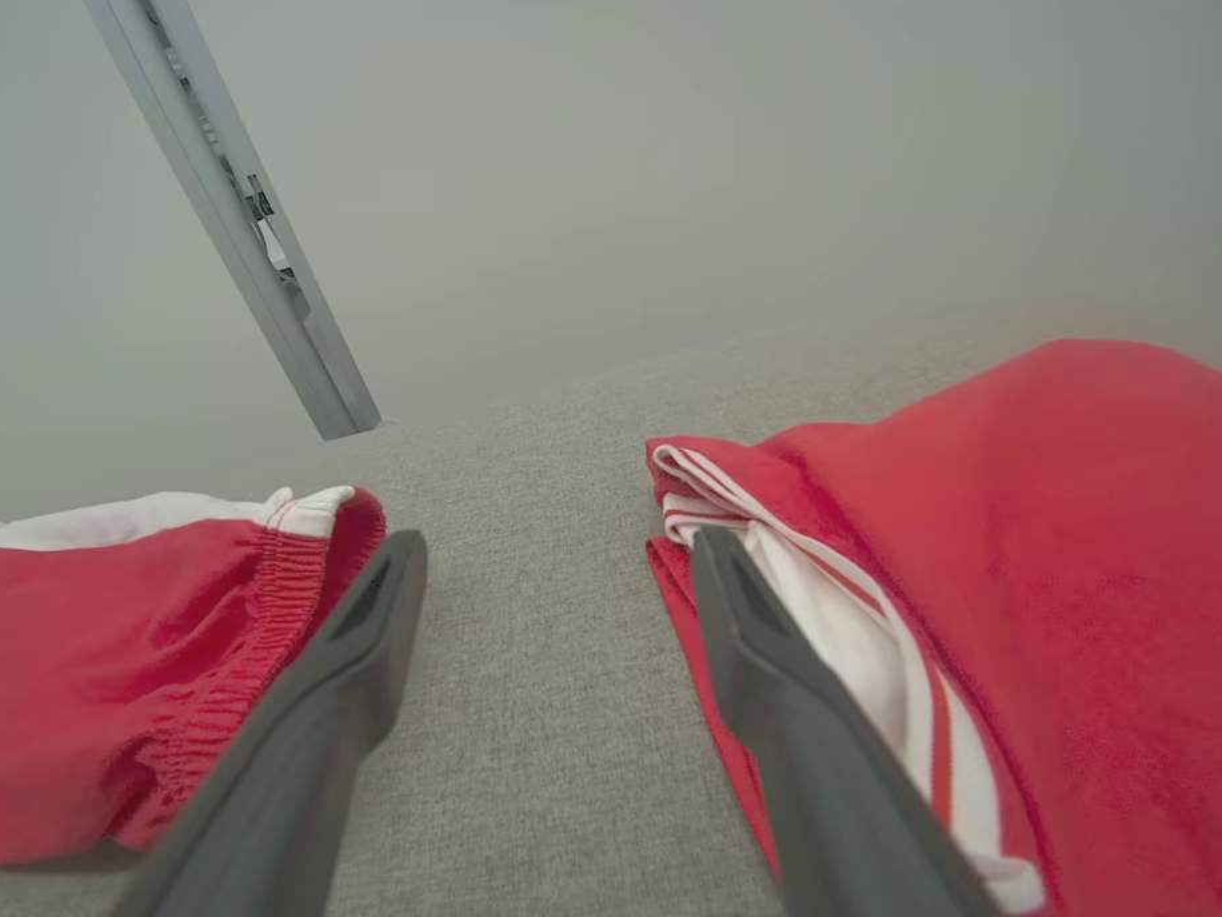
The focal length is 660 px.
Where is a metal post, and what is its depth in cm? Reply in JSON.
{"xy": [231, 208], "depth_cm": 58.9}
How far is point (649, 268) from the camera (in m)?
0.61
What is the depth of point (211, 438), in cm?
71.3
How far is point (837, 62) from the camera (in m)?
0.51
